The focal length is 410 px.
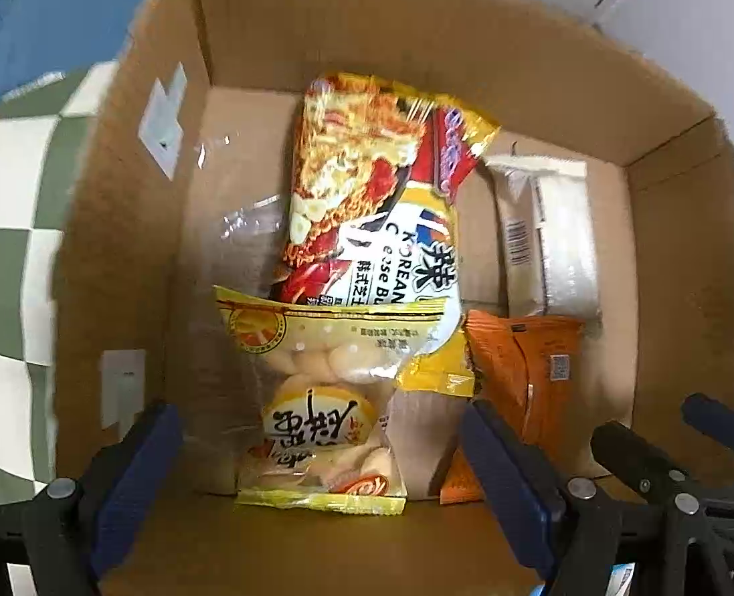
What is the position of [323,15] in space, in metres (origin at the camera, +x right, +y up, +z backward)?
(-0.017, 0.136, -0.162)

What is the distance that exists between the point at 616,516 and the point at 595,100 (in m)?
0.24

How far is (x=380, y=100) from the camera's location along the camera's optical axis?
201mm

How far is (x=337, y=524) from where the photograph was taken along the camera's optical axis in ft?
0.57

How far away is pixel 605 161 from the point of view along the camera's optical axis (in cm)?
27.4

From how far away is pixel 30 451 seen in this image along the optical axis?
0.532ft

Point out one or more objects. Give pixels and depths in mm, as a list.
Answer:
- orange packet [524, 378]: 200 mm
- white wrapped pack [549, 237]: 219 mm
- cardboard box [449, 50]: 184 mm
- yellow-red noodle pack [383, 210]: 188 mm

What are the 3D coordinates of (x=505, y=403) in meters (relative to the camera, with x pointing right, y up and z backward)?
(0.074, -0.055, -0.202)

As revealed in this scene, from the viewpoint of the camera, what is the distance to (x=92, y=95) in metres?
0.19

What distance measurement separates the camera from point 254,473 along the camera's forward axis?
176mm

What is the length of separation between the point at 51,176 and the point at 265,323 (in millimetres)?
157

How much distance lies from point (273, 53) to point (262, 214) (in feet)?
0.30

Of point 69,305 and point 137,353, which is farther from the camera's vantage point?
point 137,353

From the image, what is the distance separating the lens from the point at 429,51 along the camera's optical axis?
18.6cm

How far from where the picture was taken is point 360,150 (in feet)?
0.62

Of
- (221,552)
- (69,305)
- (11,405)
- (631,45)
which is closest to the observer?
(69,305)

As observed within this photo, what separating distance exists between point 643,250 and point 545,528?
277 mm

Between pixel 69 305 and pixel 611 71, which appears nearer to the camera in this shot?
pixel 69 305
